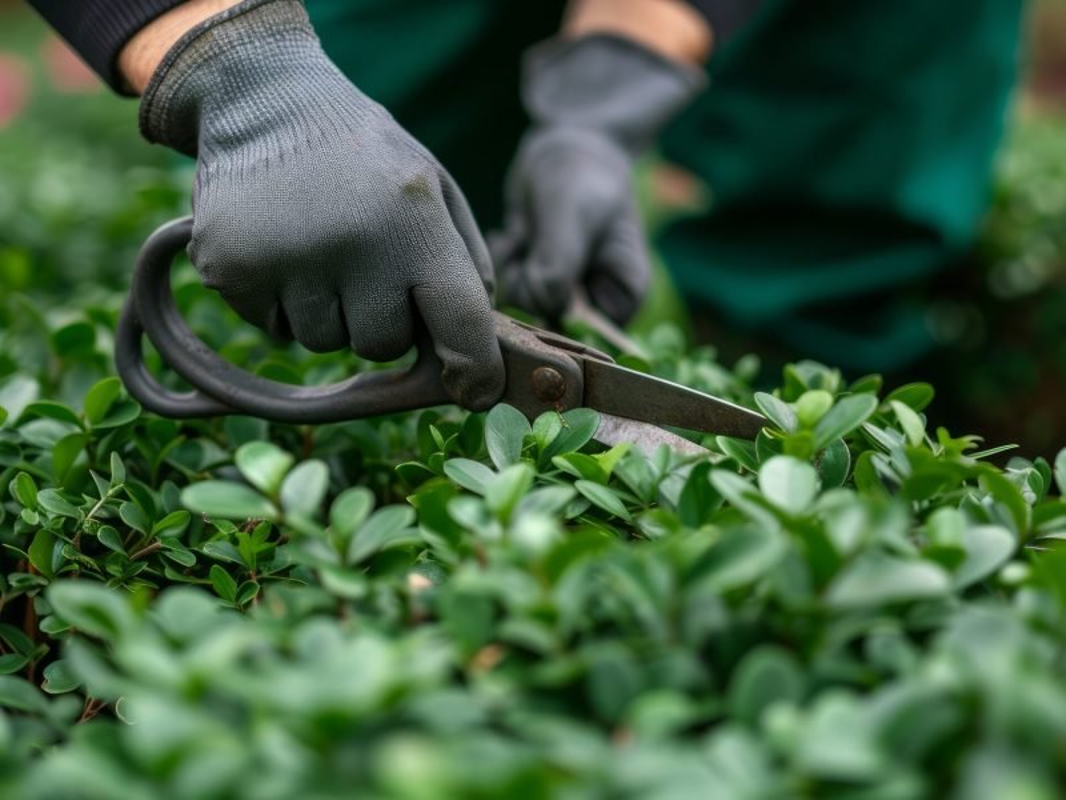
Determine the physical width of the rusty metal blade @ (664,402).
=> Approximately 15 mm.
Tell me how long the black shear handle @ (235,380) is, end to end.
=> Approximately 124 mm.
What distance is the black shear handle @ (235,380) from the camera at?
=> Approximately 634 mm.
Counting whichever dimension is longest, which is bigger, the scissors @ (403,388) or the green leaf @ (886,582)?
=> The scissors.
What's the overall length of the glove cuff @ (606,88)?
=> Approximately 93 mm.
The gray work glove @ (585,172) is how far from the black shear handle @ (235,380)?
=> Approximately 288 mm.
